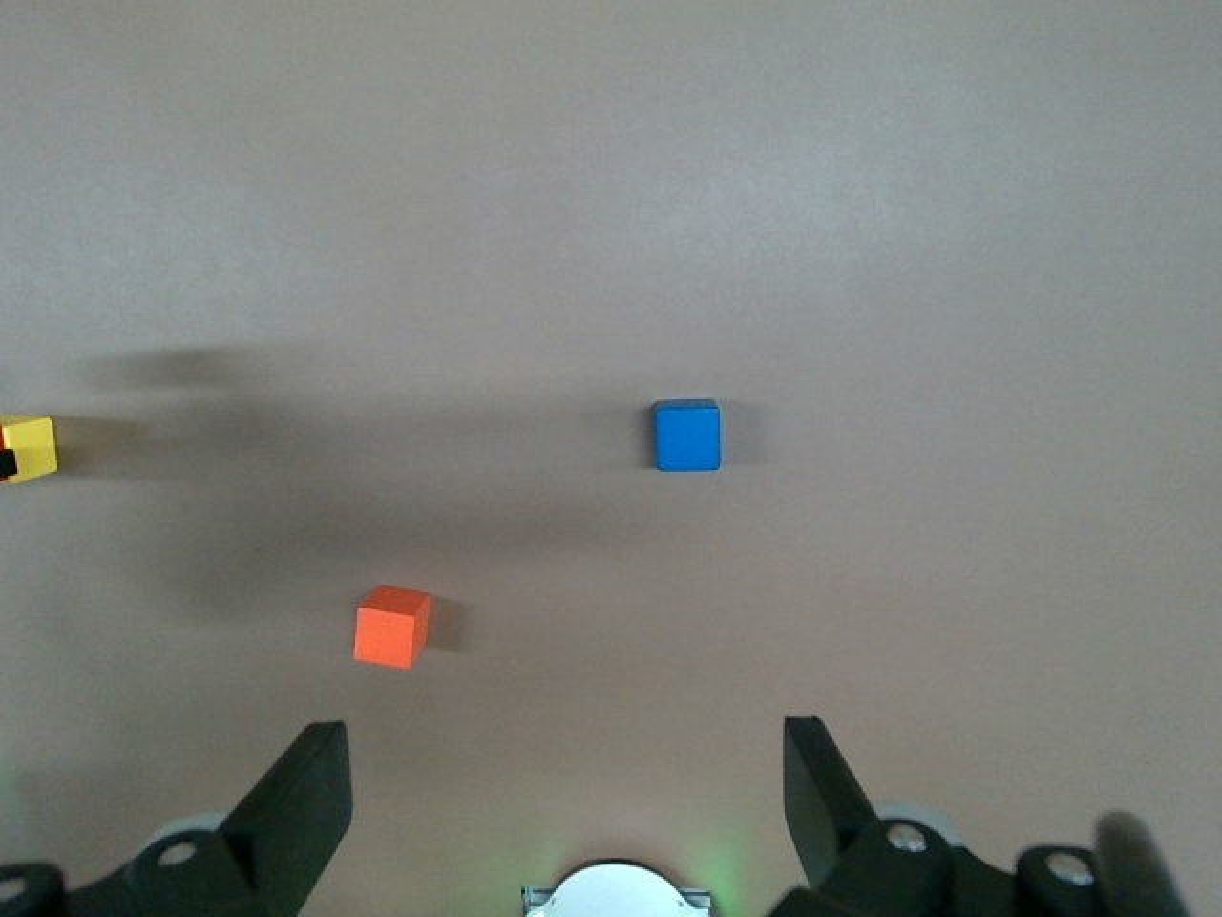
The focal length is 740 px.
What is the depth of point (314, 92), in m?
0.58
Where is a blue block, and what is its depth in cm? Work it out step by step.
Position in the image: (690, 425)
Edge pixels: (688, 400), (688, 470)
Apparent size = 470 - 400 = 70 px
True size ~ 5.5 cm
Depth = focal length * true size / apparent size = 740 * 5.5 / 70 = 58.1 cm
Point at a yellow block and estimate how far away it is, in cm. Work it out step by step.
Position in the image: (27, 434)
Edge pixels: (26, 417), (31, 478)
Apparent size = sqrt((31 - 26)**2 + (478 - 417)**2) = 61 px
True size ~ 5.2 cm
Depth = focal length * true size / apparent size = 740 * 5.2 / 61 = 63.1 cm
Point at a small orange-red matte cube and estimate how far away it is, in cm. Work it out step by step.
Position in the image: (392, 619)
Edge pixels: (386, 663), (398, 590)
Apparent size = sqrt((398 - 386)**2 + (663 - 590)**2) = 74 px
True size ~ 6.3 cm
Depth = focal length * true size / apparent size = 740 * 6.3 / 74 = 63.0 cm
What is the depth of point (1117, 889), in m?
0.09
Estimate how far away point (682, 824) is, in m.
0.70
